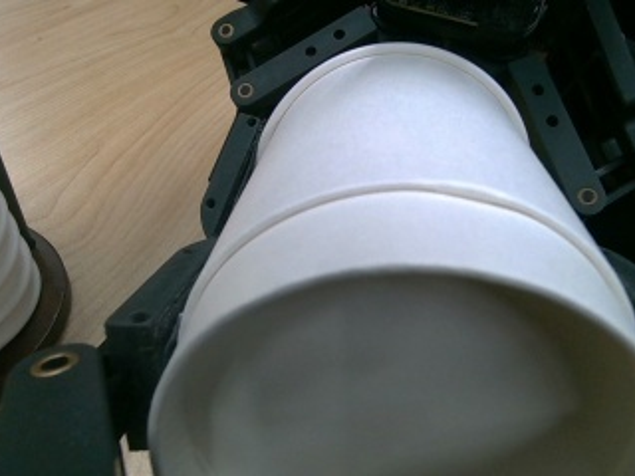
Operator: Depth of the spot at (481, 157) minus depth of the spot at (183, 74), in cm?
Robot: -29.0 cm
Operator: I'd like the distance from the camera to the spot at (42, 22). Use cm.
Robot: 36.8 cm
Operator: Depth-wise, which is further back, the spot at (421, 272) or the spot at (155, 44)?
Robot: the spot at (155, 44)
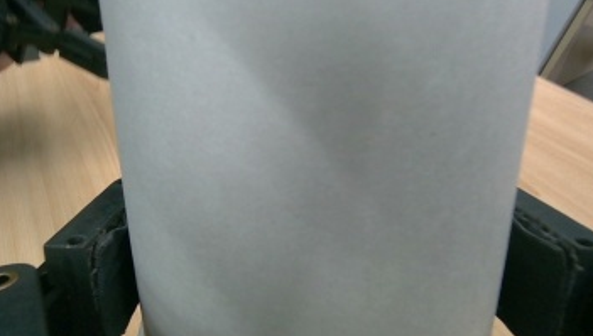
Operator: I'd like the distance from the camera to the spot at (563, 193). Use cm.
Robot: 32.8 cm
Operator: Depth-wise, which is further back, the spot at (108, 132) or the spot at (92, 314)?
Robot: the spot at (108, 132)
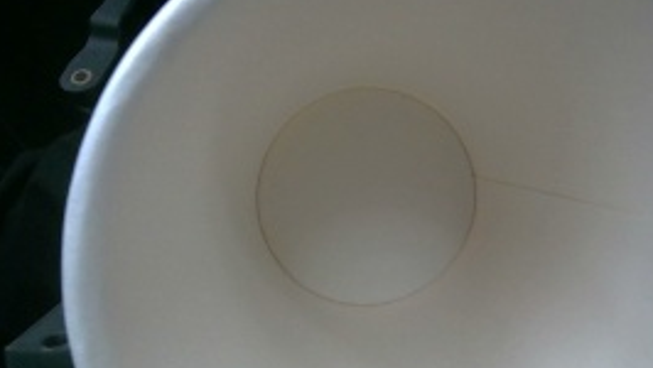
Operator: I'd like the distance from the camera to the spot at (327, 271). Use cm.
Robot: 13.0 cm
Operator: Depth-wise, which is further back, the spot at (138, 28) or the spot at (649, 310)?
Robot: the spot at (138, 28)
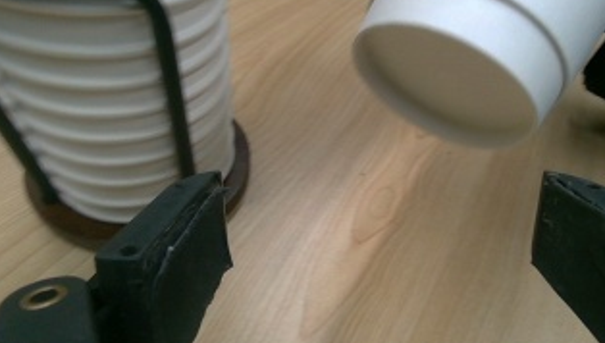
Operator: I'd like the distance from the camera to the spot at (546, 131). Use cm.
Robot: 29.5 cm
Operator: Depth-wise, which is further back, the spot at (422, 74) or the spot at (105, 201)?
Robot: the spot at (105, 201)
